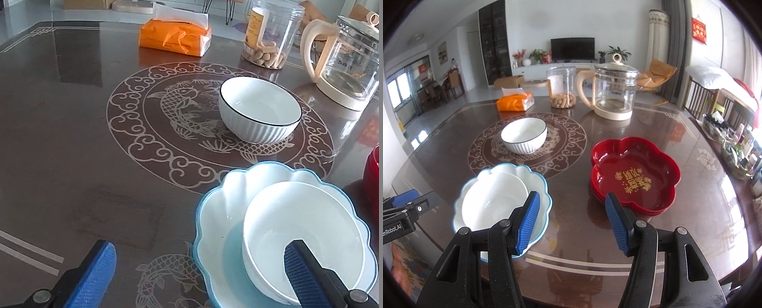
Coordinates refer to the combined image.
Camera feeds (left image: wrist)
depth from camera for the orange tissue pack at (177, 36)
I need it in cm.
~49.9 cm
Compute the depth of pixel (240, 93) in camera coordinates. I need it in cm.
~35.3 cm
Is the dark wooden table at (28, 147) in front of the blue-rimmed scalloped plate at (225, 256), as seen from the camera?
nope
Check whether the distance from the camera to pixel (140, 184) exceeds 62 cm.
nope
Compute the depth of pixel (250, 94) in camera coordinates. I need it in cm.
~35.7 cm
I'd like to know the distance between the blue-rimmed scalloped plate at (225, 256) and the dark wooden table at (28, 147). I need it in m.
~0.276 m
